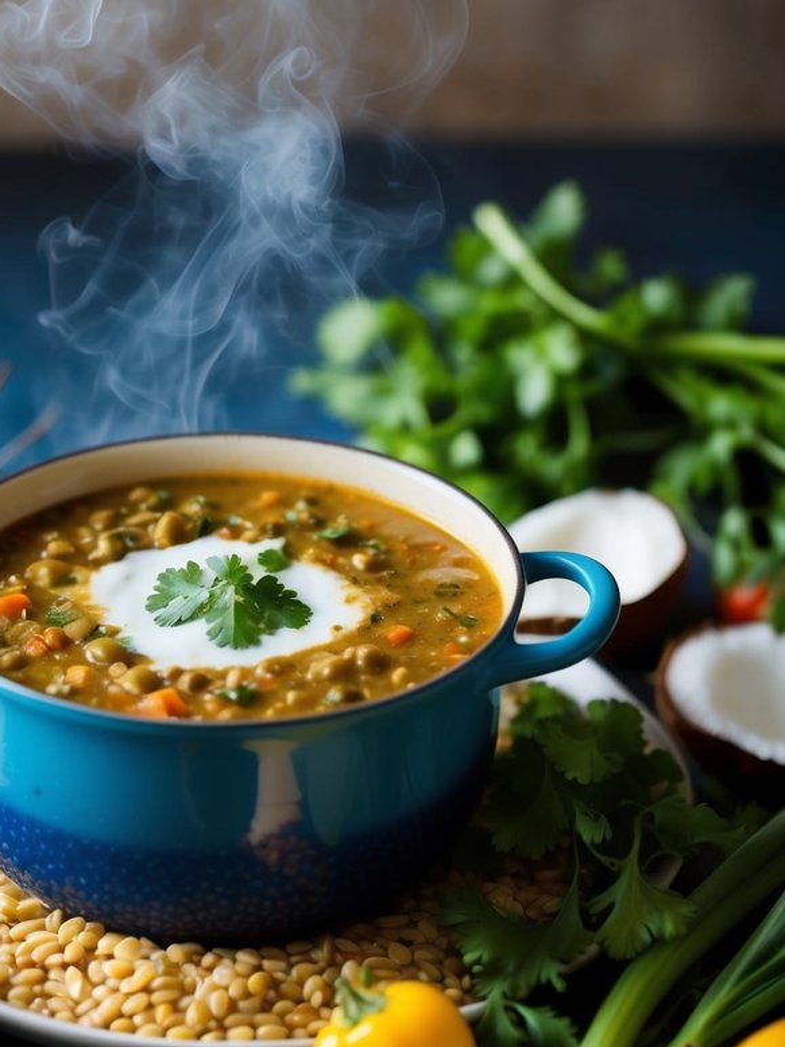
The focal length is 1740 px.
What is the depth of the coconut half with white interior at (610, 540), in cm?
301.6
